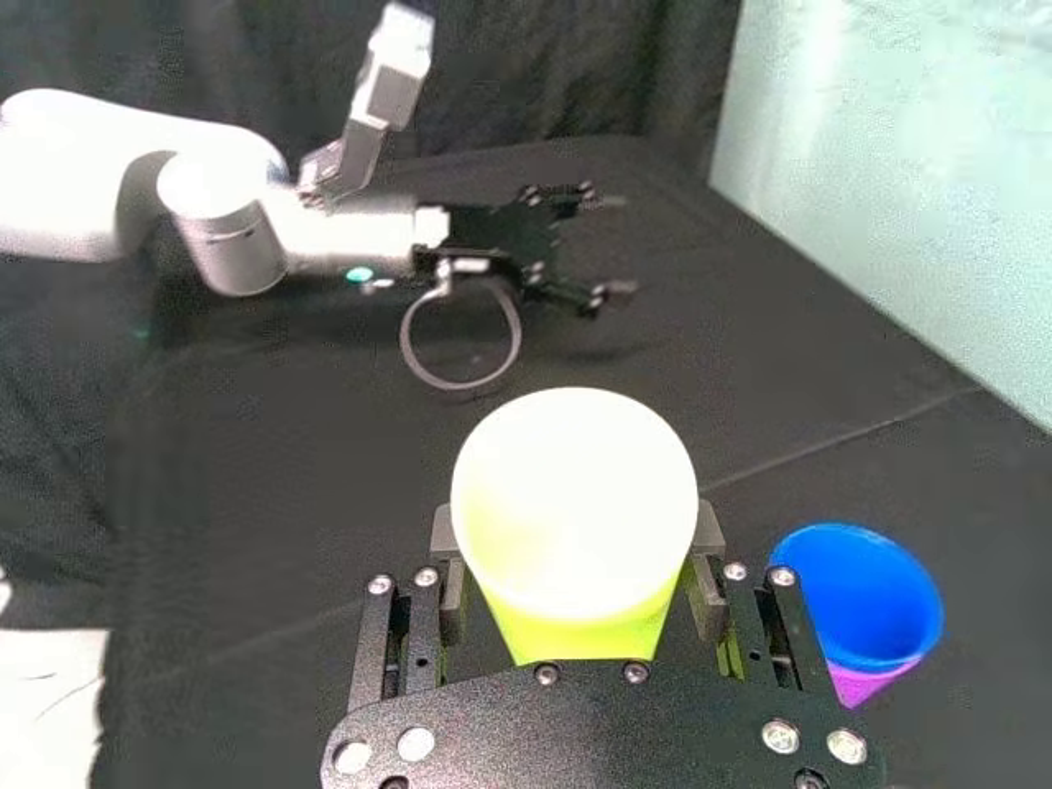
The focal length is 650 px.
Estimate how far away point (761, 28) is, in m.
1.000
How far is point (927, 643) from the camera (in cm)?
24.8
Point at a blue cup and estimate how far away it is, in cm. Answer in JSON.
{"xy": [875, 604], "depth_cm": 29.4}
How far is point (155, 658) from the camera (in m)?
0.331
